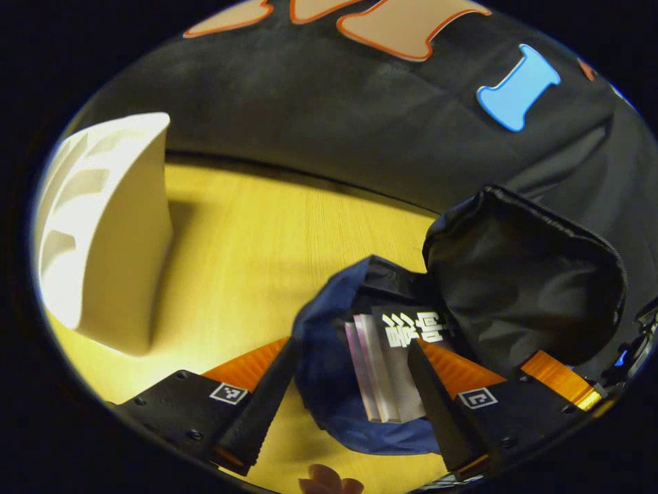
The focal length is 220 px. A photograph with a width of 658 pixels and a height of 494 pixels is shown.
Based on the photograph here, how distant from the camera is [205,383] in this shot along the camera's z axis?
0.071 m

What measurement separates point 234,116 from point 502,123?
1.556ft

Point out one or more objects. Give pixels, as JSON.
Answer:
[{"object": "white bookshelf", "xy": [104, 233]}]

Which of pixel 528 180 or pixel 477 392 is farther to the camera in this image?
pixel 528 180

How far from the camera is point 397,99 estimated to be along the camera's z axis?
0.813ft

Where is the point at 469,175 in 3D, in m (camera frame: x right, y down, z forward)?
(0.309, -0.188, 0.394)

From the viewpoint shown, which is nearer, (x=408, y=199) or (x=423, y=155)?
(x=423, y=155)

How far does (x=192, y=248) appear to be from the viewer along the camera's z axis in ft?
0.875

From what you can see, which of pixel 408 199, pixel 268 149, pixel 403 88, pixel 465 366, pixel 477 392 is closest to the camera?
pixel 477 392

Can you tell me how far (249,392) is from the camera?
0.075m

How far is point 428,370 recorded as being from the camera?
0.311ft

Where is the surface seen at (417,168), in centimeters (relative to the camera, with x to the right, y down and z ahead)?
(17.2, -18.0, 38.5)

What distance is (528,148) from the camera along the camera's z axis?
30.1 centimetres

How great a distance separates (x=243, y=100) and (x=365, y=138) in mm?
206

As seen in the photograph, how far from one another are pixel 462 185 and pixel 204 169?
1.774 ft

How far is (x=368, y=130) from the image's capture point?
0.992 feet

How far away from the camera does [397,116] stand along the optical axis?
277 millimetres

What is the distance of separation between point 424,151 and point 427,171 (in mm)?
62
